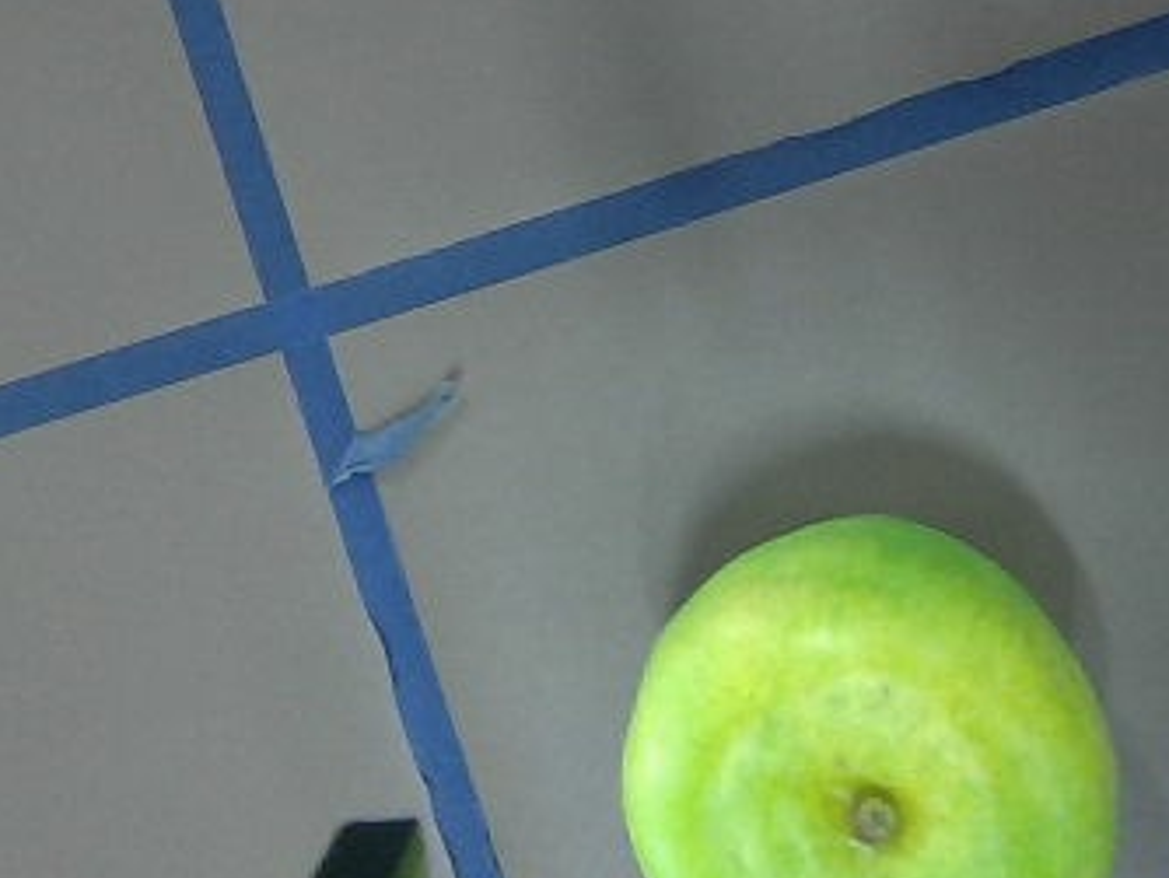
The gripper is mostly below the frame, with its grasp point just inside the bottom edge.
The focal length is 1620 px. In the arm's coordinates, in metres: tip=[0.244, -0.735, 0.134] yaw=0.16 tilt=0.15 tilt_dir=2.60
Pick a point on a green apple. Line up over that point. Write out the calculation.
Green apple: at (866, 760)
Spot straight below the gripper: (938, 631)
Gap right in the picture ≈ -0.011 m
Gap up in the picture ≈ -0.017 m
Picture right, in the arm's axes = (cos(yaw), sin(yaw)) = (cos(0.16), sin(0.16)) = (0.987, 0.159)
Picture up, in the arm's axes = (-sin(yaw), cos(yaw)) = (-0.159, 0.987)
Move = gap right × picture right + gap up × picture up = -0.011 × (0.987, 0.159) + (-0.017) × (-0.159, 0.987) = (-0.008, -0.019) m
Target = tip + move = (0.244, -0.735) + (-0.008, -0.019) = (0.236, -0.754) m
Distance to move = √((-0.008)² + (-0.019)²) = 0.021 m
Lined up already (within 0.02 m)? 0.021 ≥ 0.02, so no
